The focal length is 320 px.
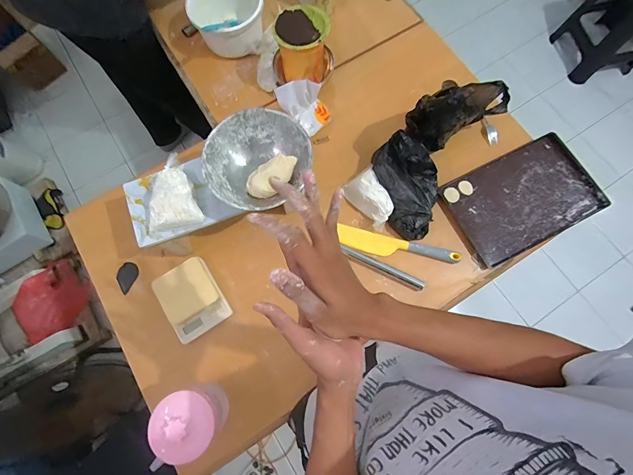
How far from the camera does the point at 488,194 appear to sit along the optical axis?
0.852 m

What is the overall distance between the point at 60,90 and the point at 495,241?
2328 mm

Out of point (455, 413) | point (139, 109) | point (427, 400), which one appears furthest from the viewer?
point (139, 109)

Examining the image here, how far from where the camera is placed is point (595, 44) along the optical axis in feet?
5.456

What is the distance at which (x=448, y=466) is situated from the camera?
294mm

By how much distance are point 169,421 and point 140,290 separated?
33.9 centimetres

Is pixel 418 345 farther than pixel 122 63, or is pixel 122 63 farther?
pixel 122 63

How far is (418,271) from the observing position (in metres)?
0.796

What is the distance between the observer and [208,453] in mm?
698

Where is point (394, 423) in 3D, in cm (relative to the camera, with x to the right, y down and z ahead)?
(9.3, 22.0, 38.2)

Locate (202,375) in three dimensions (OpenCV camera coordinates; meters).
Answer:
(-0.261, 0.317, 0.739)

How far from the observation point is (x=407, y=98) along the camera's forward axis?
3.305 ft

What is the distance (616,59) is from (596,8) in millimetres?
282

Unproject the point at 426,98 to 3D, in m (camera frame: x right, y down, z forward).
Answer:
(0.247, -0.312, 0.724)

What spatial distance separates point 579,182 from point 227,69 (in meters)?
1.027

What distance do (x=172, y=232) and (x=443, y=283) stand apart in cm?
64.3

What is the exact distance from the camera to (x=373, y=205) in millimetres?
798

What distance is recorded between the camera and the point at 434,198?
798 mm

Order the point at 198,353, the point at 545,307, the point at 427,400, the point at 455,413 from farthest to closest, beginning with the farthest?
the point at 545,307, the point at 198,353, the point at 427,400, the point at 455,413

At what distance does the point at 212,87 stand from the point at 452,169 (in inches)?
30.13

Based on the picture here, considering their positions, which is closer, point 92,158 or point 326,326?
point 326,326

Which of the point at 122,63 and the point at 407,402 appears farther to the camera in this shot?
the point at 122,63

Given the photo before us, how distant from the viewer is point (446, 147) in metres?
0.970
